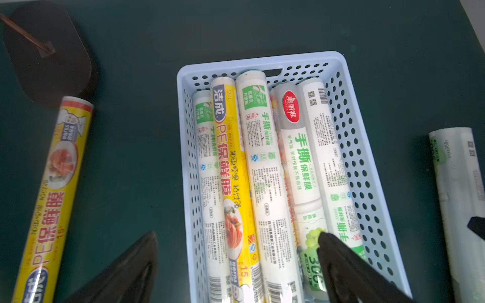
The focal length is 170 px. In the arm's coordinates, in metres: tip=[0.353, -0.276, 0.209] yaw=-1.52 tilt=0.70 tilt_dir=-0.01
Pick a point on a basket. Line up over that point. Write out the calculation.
Basket: pixel (325, 64)
Spot straight below the gripper: (236, 214)
Offset right in the image ≈ 0.142 m
Offset up in the image ≈ 0.207 m
Image right, in the arm's axes = (cos(yaw), sin(yaw)) = (cos(-1.52), sin(-1.52)) = (0.051, -0.999)
Image up, in the arm's axes = (-sin(yaw), cos(yaw)) = (0.999, 0.051)
Move = offset right * image right + offset up * image up = 0.142 * (0.051, -0.999) + 0.207 * (0.999, 0.051) = (0.214, -0.131) m
Target = tip + move = (0.353, -0.276) + (0.214, -0.131) = (0.567, -0.407) m
Length of the move = sqrt(0.214^2 + (-0.131)^2) = 0.251 m
Lined up before the move (within 0.02 m)? 0.251 >= 0.02, so no
